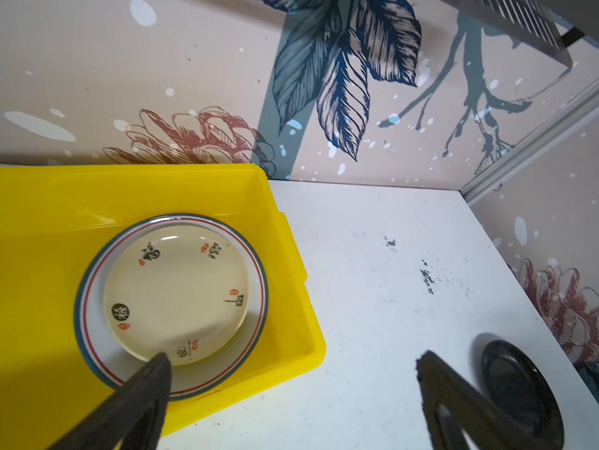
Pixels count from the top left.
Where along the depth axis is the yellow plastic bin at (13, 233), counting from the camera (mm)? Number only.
281
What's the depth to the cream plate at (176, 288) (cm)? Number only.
30.1
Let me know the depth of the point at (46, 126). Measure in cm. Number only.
31.5
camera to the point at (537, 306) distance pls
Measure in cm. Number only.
62.9
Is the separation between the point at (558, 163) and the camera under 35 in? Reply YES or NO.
YES
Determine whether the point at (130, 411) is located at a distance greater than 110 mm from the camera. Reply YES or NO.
NO
